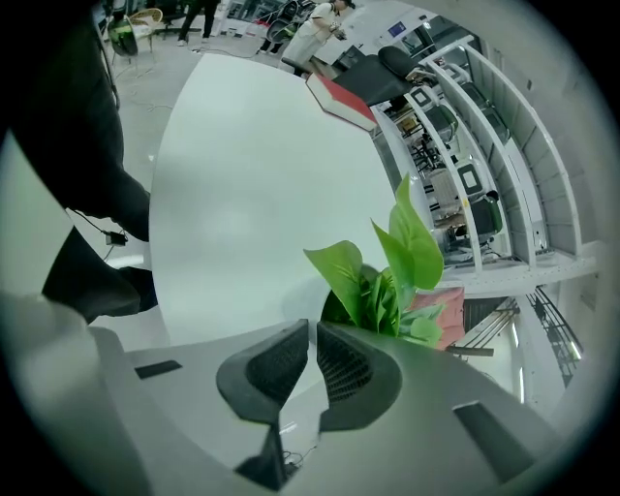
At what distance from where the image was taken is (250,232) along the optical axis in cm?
18.1

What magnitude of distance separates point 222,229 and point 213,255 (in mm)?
33

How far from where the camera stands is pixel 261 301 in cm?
17.5

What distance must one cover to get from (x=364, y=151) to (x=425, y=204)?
1472 mm

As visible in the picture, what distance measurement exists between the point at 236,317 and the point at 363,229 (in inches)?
11.67

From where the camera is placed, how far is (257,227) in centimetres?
18.8

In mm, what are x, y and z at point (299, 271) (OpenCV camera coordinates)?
(-18, 36, 214)

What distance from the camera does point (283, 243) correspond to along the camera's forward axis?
0.677 feet

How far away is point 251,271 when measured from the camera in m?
0.17

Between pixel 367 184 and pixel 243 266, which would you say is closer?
pixel 243 266

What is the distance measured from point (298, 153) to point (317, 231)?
0.16 m

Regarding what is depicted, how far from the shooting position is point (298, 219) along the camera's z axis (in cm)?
22.9

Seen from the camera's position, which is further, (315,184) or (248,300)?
(315,184)

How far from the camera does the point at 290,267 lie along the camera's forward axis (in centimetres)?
20.6

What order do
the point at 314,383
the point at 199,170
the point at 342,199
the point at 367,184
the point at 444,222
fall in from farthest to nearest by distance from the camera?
1. the point at 444,222
2. the point at 367,184
3. the point at 342,199
4. the point at 314,383
5. the point at 199,170

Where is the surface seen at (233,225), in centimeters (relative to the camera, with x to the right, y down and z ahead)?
(-9.9, -2.8, 17.0)

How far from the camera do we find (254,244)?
0.18m

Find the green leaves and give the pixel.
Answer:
(387, 281)
